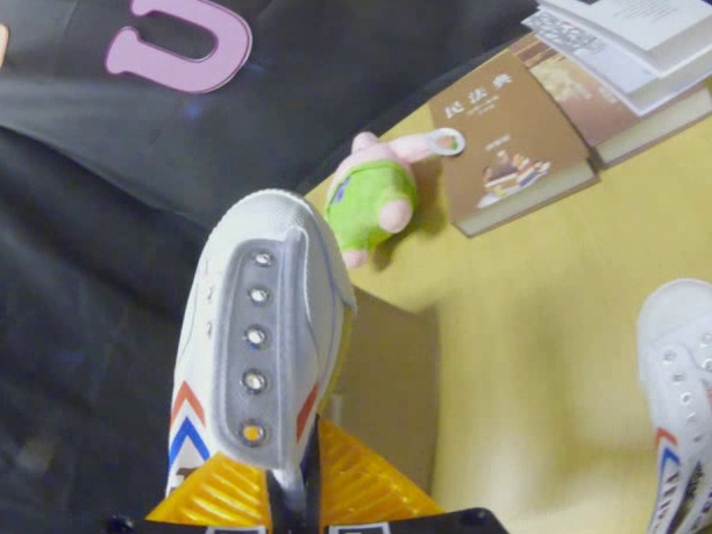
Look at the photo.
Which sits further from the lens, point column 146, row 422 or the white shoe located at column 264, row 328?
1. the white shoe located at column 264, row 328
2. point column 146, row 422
2
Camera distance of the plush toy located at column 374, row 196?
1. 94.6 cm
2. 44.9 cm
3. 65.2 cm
2
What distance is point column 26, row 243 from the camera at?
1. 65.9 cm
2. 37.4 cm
1
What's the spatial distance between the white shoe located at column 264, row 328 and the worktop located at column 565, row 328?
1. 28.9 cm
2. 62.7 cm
1
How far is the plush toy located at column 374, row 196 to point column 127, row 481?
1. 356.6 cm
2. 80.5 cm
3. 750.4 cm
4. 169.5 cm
2
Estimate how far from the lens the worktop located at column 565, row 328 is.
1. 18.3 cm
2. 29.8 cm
2
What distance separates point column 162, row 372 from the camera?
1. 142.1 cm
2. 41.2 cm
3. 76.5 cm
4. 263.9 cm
3
